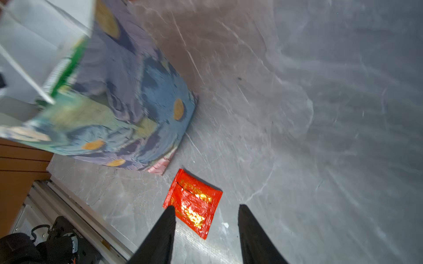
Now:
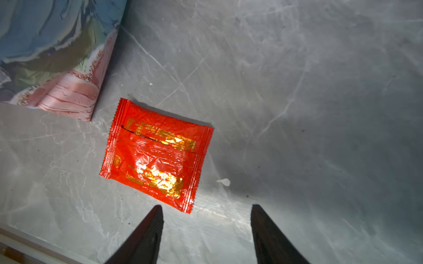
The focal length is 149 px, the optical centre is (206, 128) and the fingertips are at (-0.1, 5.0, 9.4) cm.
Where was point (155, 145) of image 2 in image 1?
[192, 196]
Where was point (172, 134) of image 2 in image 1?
[201, 191]
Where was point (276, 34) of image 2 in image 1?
[259, 147]
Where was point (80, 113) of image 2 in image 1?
[159, 172]
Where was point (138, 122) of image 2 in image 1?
[185, 182]
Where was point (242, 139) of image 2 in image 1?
[237, 201]
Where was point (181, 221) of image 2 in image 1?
[200, 244]
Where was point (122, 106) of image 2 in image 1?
[179, 172]
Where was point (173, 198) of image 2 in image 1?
[197, 228]
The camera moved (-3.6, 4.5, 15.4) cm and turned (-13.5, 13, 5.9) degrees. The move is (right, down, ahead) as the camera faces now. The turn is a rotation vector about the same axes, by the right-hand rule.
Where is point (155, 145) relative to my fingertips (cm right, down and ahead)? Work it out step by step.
In image 1: (192, 196)
Lens distortion: small, but non-square pixels can throw off triangulation
Depth ≈ 14.8 cm
Right of the camera = (x - centre x) · depth / focal length = (155 - 206) · 14.8 / 149 = -5.1 cm
Down from the camera = (y - centre y) · depth / focal length = (145 - 128) · 14.8 / 149 = 1.7 cm
Offset = (right, down, depth) - fingertips = (-5.1, 1.7, 14.8) - (-0.1, 5.0, 9.4) = (-5.0, -3.3, 5.4) cm
Would closing now pinch that exact spot? no
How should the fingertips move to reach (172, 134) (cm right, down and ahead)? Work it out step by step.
In image 1: (201, 191)
Lens distortion: small, but non-square pixels can throw off triangulation
Depth ≈ 14.8 cm
Right of the camera = (x - centre x) · depth / focal length = (172 - 206) · 14.8 / 149 = -3.4 cm
Down from the camera = (y - centre y) · depth / focal length = (134 - 128) · 14.8 / 149 = 0.6 cm
Offset = (right, down, depth) - fingertips = (-3.4, 0.6, 14.8) - (-0.1, 5.0, 9.4) = (-3.3, -4.4, 5.4) cm
Would closing now pinch that exact spot? no
